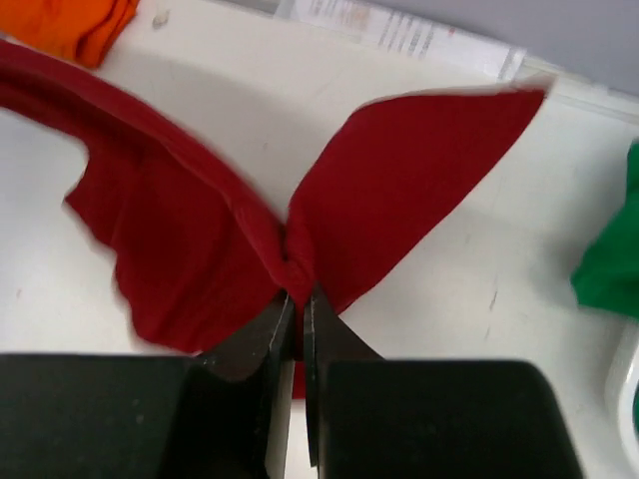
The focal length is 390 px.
> Report the depth value at the spot at [244, 139]. A rough figure will do. Say it as you would aloud.
Fifty centimetres
> i need the depth for the paper strip located at [399, 35]
A rough figure will do. Say it as you would aloud.
Forty-seven centimetres
> whats closer to the camera the spot at [84, 277] or the spot at [572, 123]
The spot at [572, 123]
> Please compare the spot at [606, 104] and the spot at [60, 200] and say which is nearer to the camera.
The spot at [606, 104]
> Which of the spot at [516, 239] and the spot at [283, 190] is at the greater distance from the camera?
The spot at [283, 190]
